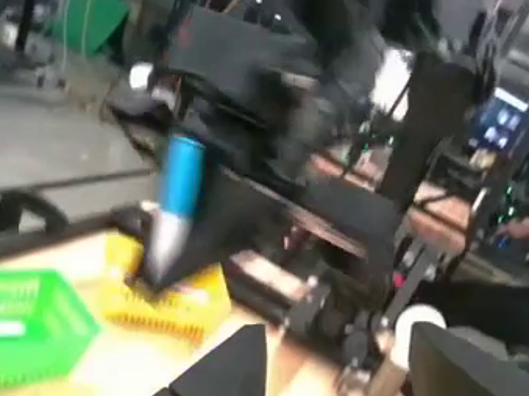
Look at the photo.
Where does the blue marker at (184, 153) sit, left or right, with respect to the gripper?
1. left
2. right
1.

In the approach direction, what's the distance between the fingertips and the blue marker?
1. 29.9 cm
2. 56.7 cm
3. 15.8 cm
4. 107.3 cm
3.

Per the end effector's camera, does it need to go up or down to point at the blue marker?
1. down
2. up
2.

